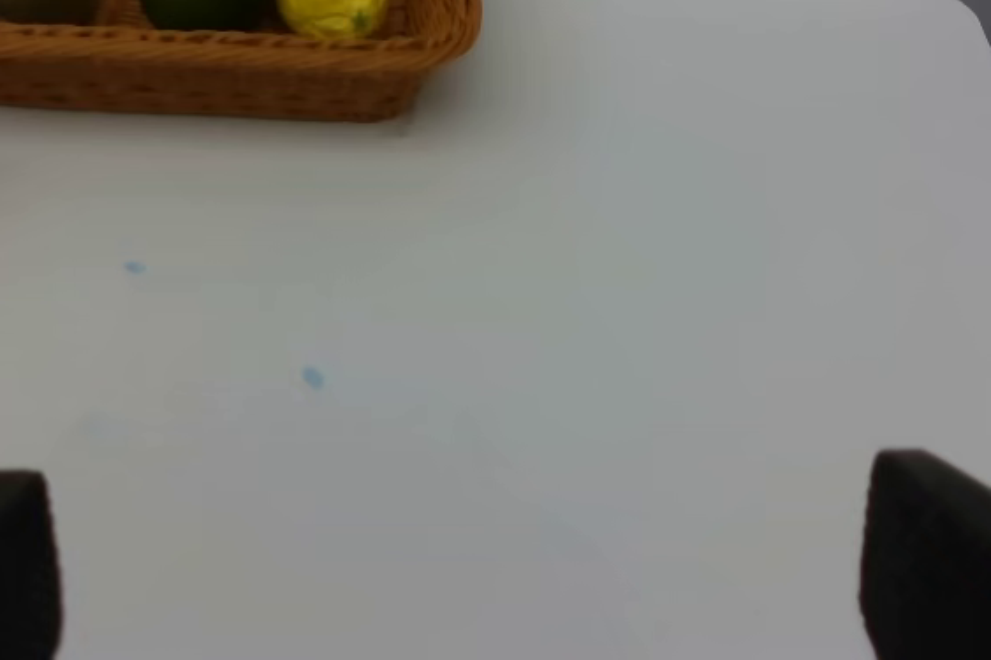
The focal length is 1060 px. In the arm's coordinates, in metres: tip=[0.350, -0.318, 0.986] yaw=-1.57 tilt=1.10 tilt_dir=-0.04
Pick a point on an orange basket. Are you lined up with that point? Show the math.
Orange basket: at (182, 81)
Going straight down, the gripper lands: below the picture
Gap right in the picture ≈ -0.103 m
Gap up in the picture ≈ 0.347 m
Picture right, in the arm's axes = (cos(yaw), sin(yaw)) = (cos(-1.57), sin(-1.57)) = (0.001, -1.000)
Picture up, in the arm's axes = (-sin(yaw), cos(yaw)) = (1.000, 0.001)
Move = gap right · picture right + gap up · picture up = -0.103 · (0.001, -1.000) + 0.347 · (1.000, 0.001) = (0.347, 0.103) m
Target = tip + move = (0.350, -0.318) + (0.347, 0.103) = (0.697, -0.215) m
Distance to move = √(0.347² + 0.103²) = 0.362 m
Lined up (within 0.02 m)? 0.362 ≥ 0.02, so no
